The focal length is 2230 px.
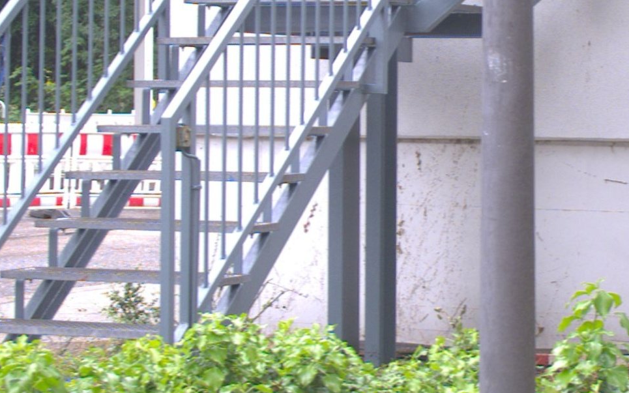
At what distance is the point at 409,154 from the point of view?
10511 millimetres

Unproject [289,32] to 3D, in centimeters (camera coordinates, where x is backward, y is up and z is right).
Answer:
(-1020, 74, -12)

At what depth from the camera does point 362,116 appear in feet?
31.0

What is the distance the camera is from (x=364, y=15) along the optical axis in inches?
394

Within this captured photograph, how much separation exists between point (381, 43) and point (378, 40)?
17 cm

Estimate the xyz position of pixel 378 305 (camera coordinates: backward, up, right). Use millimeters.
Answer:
(-11199, -544, 319)

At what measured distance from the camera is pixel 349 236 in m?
10.5

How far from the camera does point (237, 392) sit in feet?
22.5

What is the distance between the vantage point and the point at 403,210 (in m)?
10.5

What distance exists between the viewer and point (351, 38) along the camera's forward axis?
10043 millimetres

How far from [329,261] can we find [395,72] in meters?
2.20

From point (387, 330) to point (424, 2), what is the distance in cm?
173

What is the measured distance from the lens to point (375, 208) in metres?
11.2

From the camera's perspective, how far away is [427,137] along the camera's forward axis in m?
11.1

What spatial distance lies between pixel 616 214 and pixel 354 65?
2197 millimetres

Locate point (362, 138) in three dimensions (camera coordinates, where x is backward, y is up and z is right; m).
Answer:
(-10.45, 0.27, 0.23)
